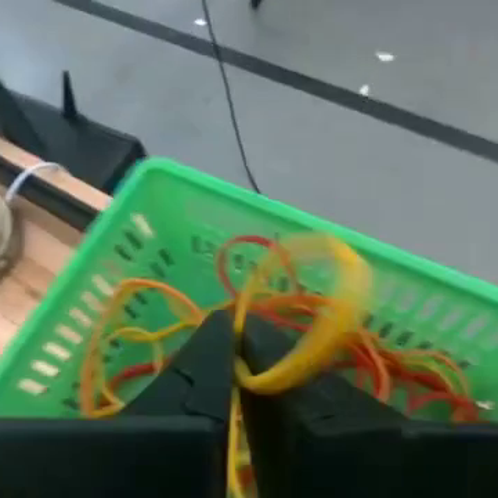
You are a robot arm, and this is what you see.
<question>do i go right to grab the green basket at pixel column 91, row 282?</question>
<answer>no</answer>
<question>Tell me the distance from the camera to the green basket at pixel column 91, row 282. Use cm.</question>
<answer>16.0</answer>
